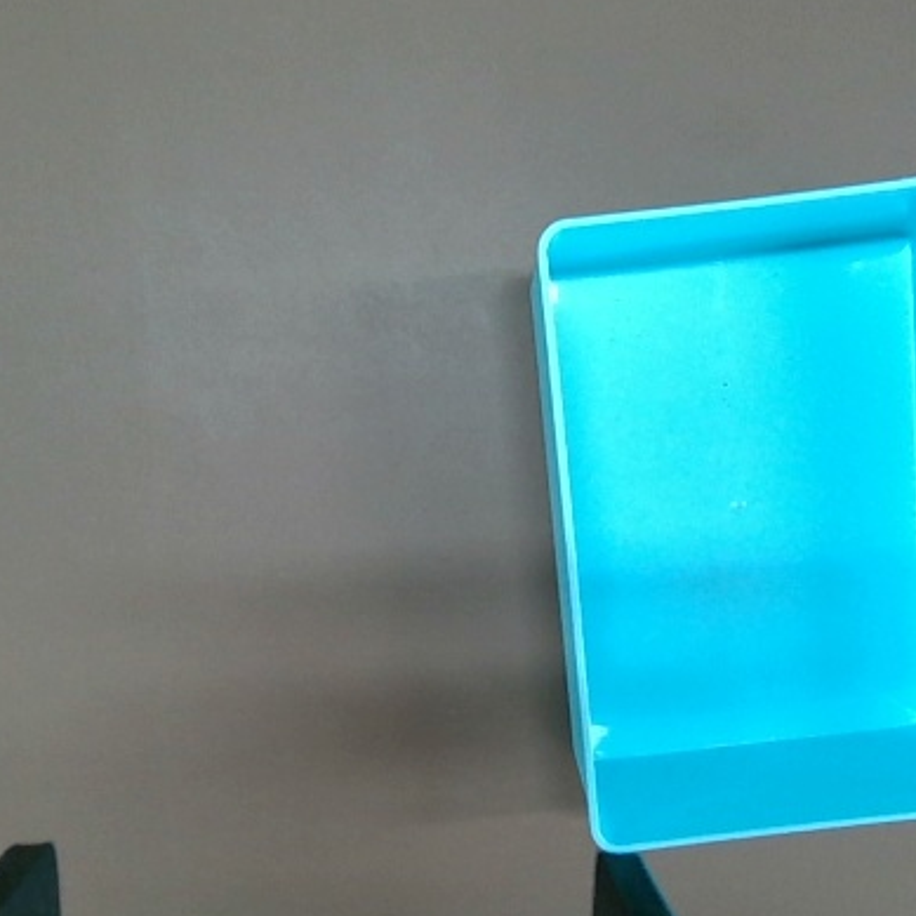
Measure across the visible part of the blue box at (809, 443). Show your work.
Real span: about 31.8 cm
Opposite edges: (786, 197), (845, 825)
Apparent span = sqrt((845 - 786)^2 + (825 - 197)^2) = 631 px
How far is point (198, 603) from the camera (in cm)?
55.7
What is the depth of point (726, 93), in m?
0.513
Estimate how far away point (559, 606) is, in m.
0.553
